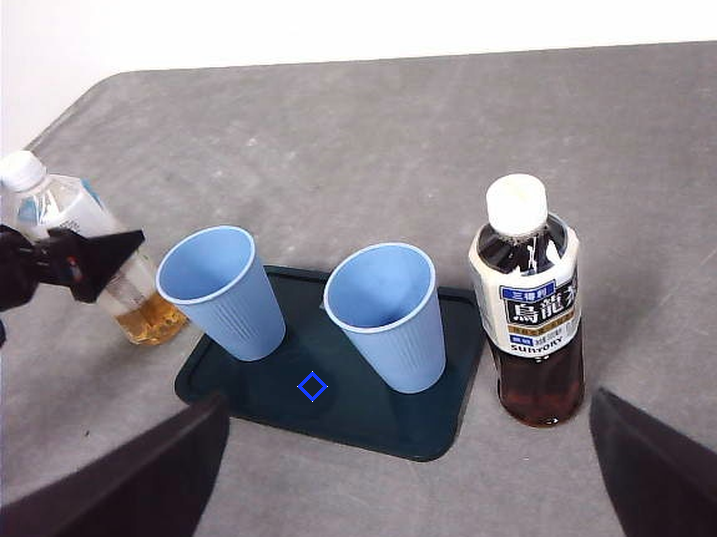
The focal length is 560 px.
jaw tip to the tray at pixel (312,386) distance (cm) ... 37.5
